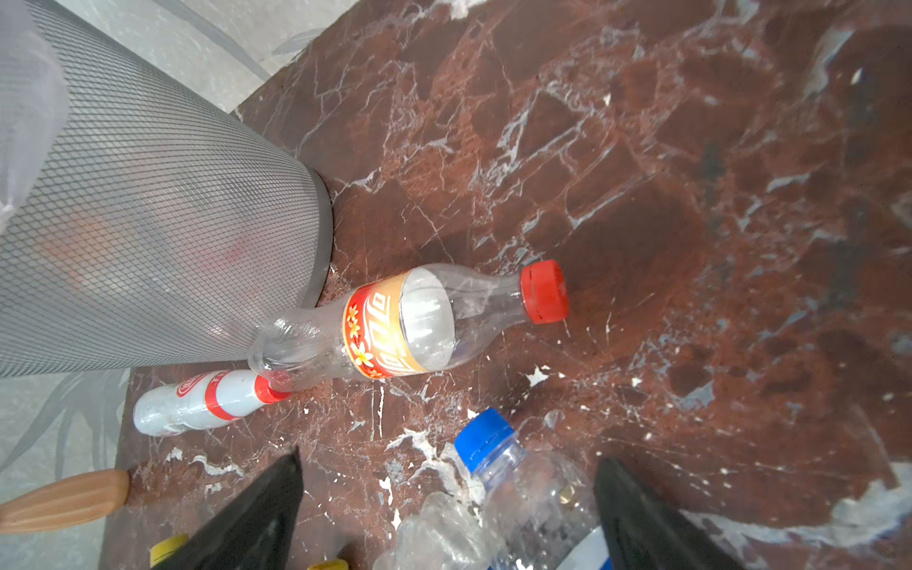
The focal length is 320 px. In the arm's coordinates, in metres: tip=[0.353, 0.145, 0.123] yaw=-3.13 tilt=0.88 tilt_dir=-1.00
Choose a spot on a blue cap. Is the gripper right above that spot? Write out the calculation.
Blue cap: pixel (489, 430)
Spot straight below the gripper: (546, 421)
Gap right in the image ≈ -0.017 m
Gap up in the image ≈ 0.000 m
Image right, in the arm's axes = (cos(yaw), sin(yaw)) = (cos(-3.13), sin(-3.13)) = (-1.000, -0.012)
Image up, in the arm's axes = (-sin(yaw), cos(yaw)) = (0.012, -1.000)
Move = gap right × image right + gap up × image up = -0.017 × (-1.000, -0.012) + 0.000 × (0.012, -1.000) = (0.017, 0.000) m
Target = tip + move = (0.353, 0.145) + (0.017, 0.000) = (0.370, 0.145) m
Distance to move = √(0.017² + 0.000²) = 0.017 m
Lined up (within 0.02 m)? 0.017 < 0.02, so yes
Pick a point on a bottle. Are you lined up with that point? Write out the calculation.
Bottle: pixel (419, 321)
Spot straight below the gripper: (546, 421)
Gap right in the image ≈ -0.047 m
Gap up in the image ≈ 0.052 m
Image right, in the arm's axes = (cos(yaw), sin(yaw)) = (cos(-3.13), sin(-3.13)) = (-1.000, -0.012)
Image up, in the arm's axes = (-sin(yaw), cos(yaw)) = (0.012, -1.000)
Move = gap right × image right + gap up × image up = -0.047 × (-1.000, -0.012) + 0.052 × (0.012, -1.000) = (0.048, -0.051) m
Target = tip + move = (0.353, 0.145) + (0.048, -0.051) = (0.401, 0.094) m
Distance to move = √(0.048² + (-0.051)²) = 0.070 m
Lined up (within 0.02 m)? 0.070 ≥ 0.02, so no
